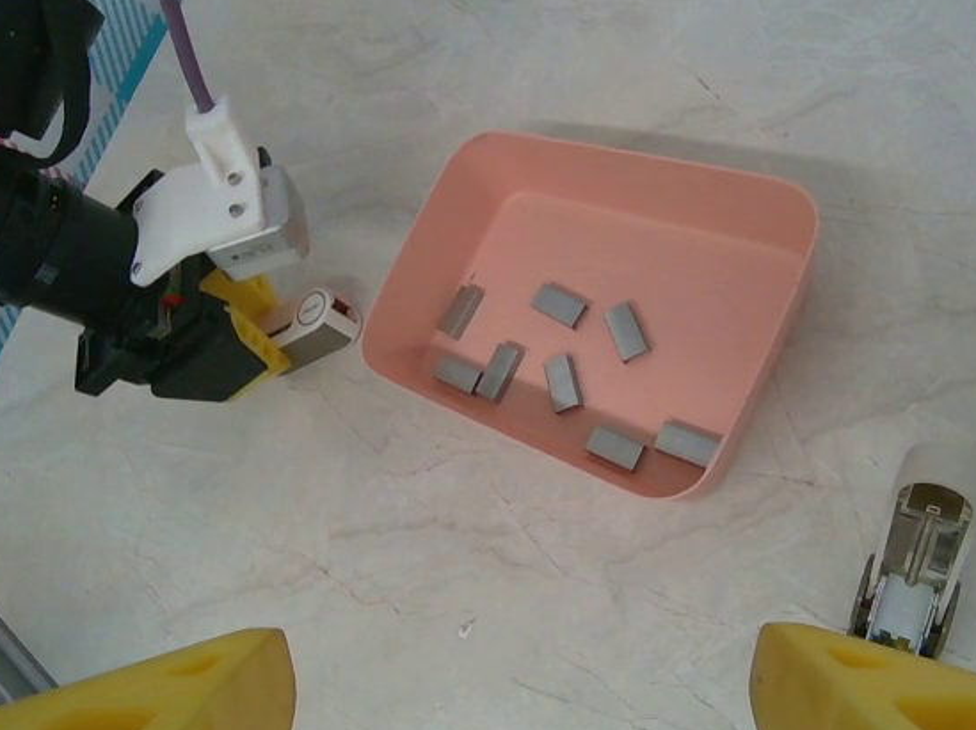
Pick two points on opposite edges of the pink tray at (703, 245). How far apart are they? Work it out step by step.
Real size ~ 13.6 cm
Edges: (525, 442), (655, 156)
Apparent size = sqrt((655 - 525)**2 + (442 - 156)**2) = 314 px
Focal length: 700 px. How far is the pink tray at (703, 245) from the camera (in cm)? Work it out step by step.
Distance from the camera = focal length * real size / apparent size = 700 * 13.6 / 314 = 30.3 cm
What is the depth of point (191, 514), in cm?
42.0
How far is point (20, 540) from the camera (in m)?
0.495
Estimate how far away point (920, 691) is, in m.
0.070
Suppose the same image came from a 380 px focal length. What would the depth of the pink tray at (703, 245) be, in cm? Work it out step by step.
Distance from the camera = focal length * real size / apparent size = 380 * 13.6 / 314 = 16.5 cm
